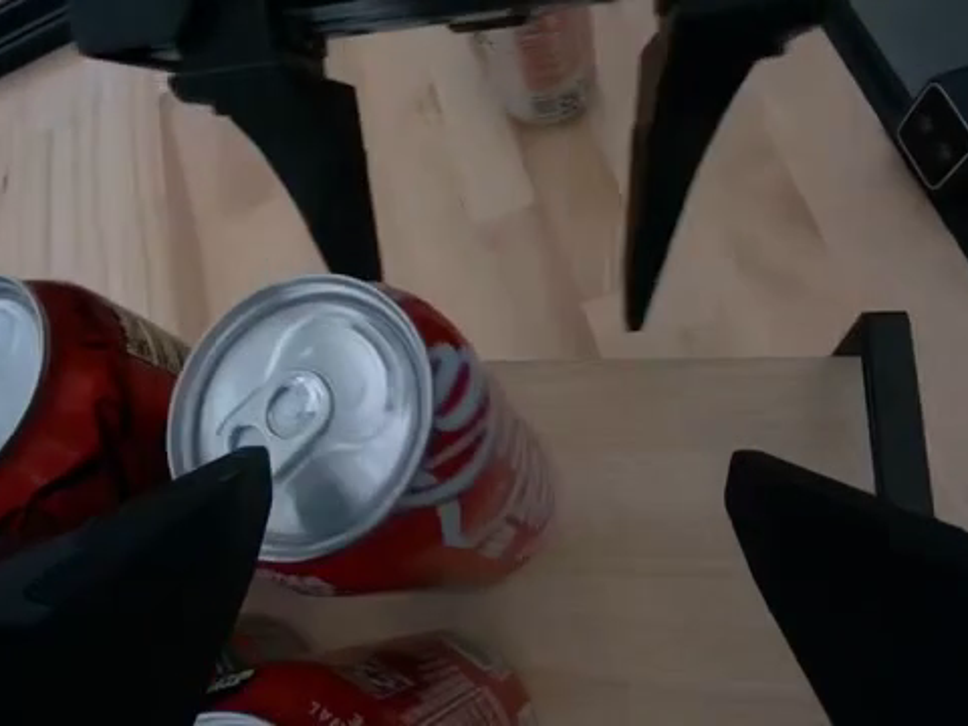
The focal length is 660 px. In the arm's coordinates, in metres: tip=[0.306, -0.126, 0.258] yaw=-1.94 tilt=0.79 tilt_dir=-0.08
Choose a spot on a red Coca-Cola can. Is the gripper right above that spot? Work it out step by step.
Red Coca-Cola can: at (9, 426)
Spot straight below the gripper: (575, 561)
Offset right in the image ≈ -0.107 m
Offset up in the image ≈ 0.018 m
Image right, in the arm's axes = (cos(yaw), sin(yaw)) = (cos(-1.94), sin(-1.94)) = (-0.361, -0.933)
Image up, in the arm's axes = (-sin(yaw), cos(yaw)) = (0.933, -0.361)
Move = offset right × image right + offset up × image up = -0.107 × (-0.361, -0.933) + 0.018 × (0.933, -0.361) = (0.055, 0.093) m
New position = tip + move = (0.306, -0.126) + (0.055, 0.093) = (0.361, -0.033) m
Length of the move = √(0.055² + 0.093²) = 0.108 m
Lined up (within 0.02 m)? 0.108 ≥ 0.02, so no
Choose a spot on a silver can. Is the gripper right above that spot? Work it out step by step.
Silver can: at (537, 53)
Spot straight below the gripper: (575, 561)
Offset right in the image ≈ -0.005 m
Offset up in the image ≈ 0.291 m
Image right, in the arm's axes = (cos(yaw), sin(yaw)) = (cos(-1.94), sin(-1.94)) = (-0.361, -0.933)
Image up, in the arm's axes = (-sin(yaw), cos(yaw)) = (0.933, -0.361)
Move = offset right × image right + offset up × image up = -0.005 × (-0.361, -0.933) + 0.291 × (0.933, -0.361) = (0.273, -0.100) m
New position = tip + move = (0.306, -0.126) + (0.273, -0.100) = (0.579, -0.226) m
Length of the move = √(0.273² + (-0.100)²) = 0.291 m
Lined up (within 0.02 m)? 0.291 ≥ 0.02, so no
